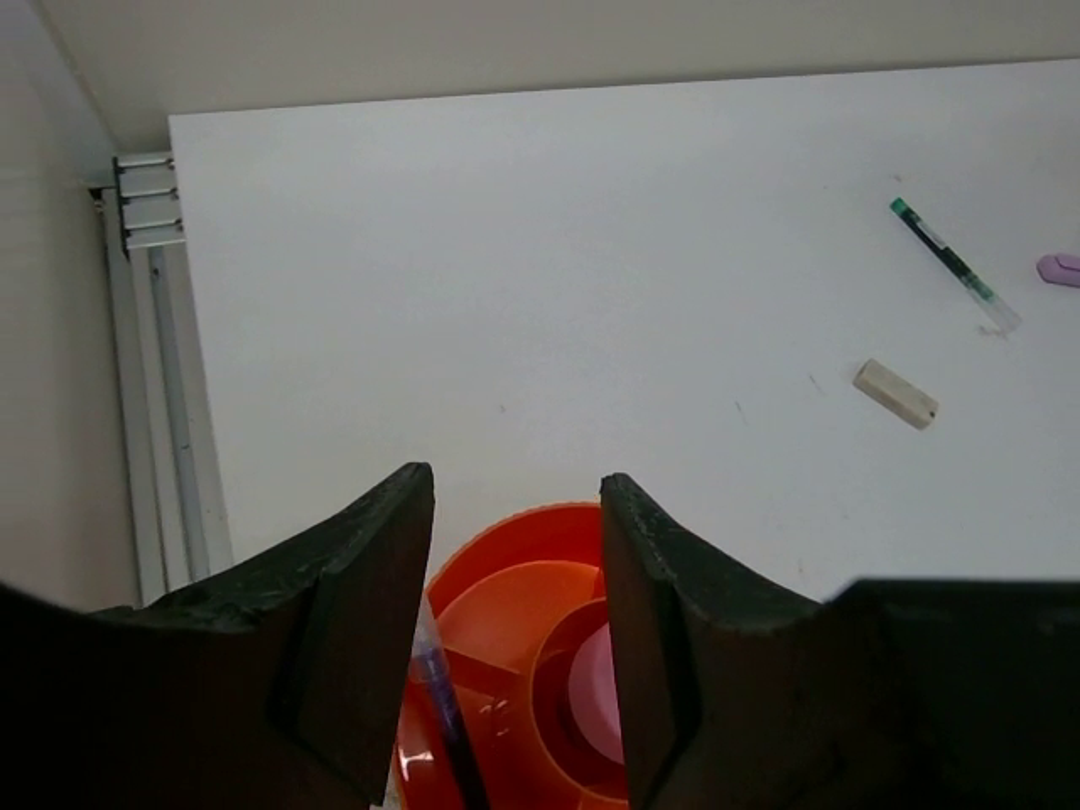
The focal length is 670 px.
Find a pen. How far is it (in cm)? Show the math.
Location: (996, 307)
Endpoints: (891, 206), (1013, 327)
Size in the image = sqrt((1013 - 891)**2 + (327 - 206)**2) = 172 px
Actual size ~ 13.7 cm
Depth = focal length * actual size / size in the image = 670 * 13.7 / 172 = 53.4 cm
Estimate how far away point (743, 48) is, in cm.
58.5
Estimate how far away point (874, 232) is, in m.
0.54
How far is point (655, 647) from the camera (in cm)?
7.7
